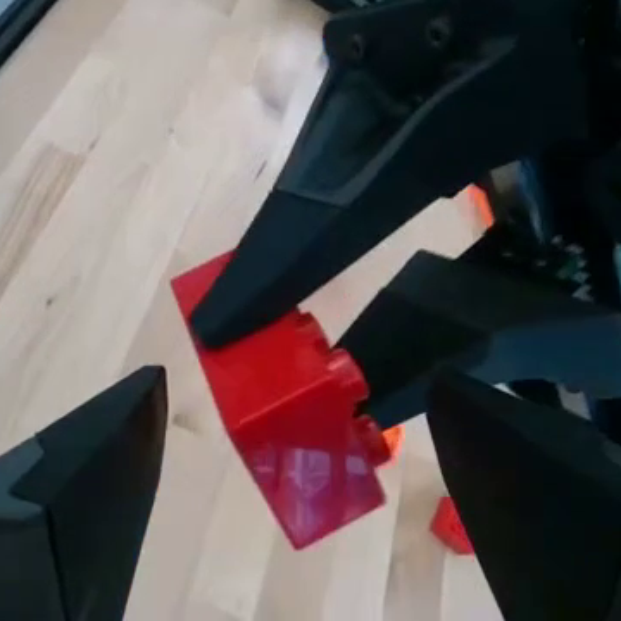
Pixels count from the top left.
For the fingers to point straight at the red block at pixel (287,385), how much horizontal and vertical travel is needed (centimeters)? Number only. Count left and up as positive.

[0, 1]

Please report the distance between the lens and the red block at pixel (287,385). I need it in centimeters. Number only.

9

